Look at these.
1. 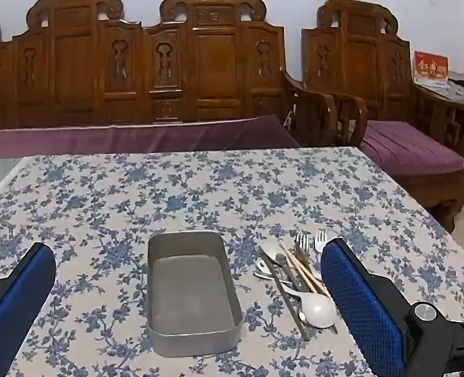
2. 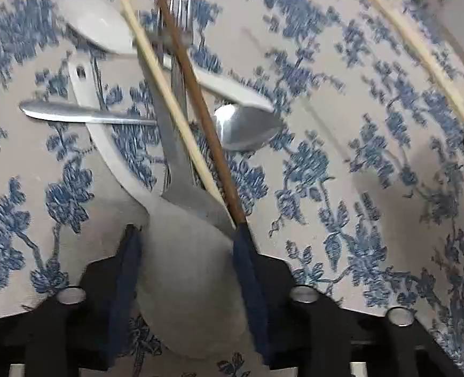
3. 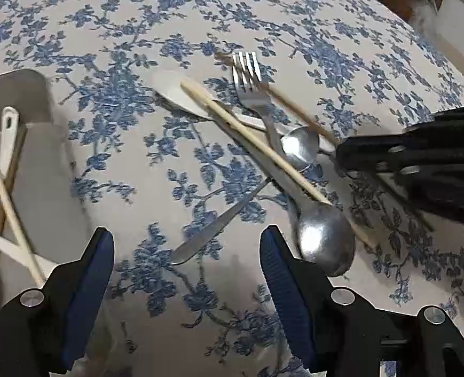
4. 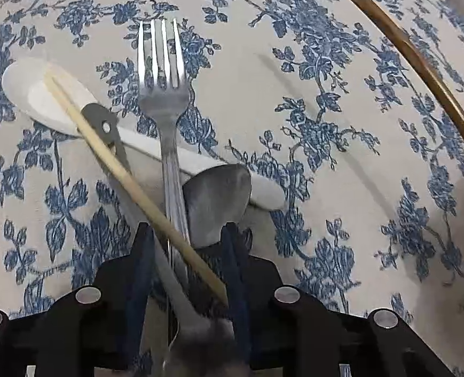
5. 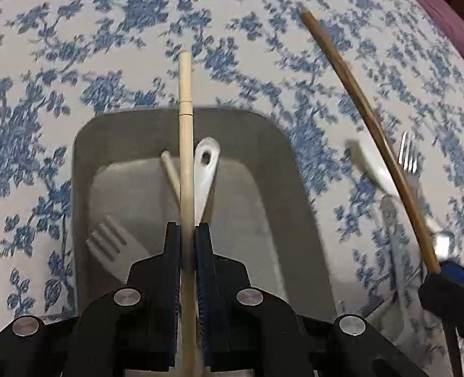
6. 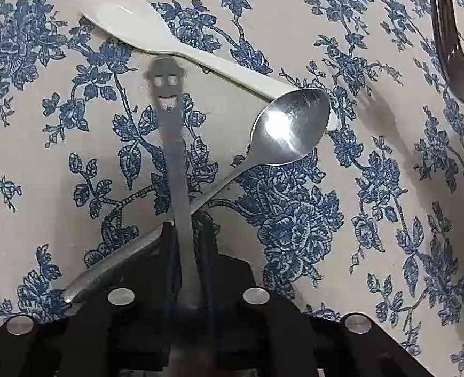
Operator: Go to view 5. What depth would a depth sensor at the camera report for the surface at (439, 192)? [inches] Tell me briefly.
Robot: Roughly 11.5 in from the viewpoint.
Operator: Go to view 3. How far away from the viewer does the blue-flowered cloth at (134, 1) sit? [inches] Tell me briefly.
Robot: Looks like 13.6 in.
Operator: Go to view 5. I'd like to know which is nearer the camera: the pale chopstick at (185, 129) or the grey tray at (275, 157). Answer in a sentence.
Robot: The pale chopstick is closer.
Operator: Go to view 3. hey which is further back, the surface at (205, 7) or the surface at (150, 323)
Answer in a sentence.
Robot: I'd go with the surface at (205, 7).
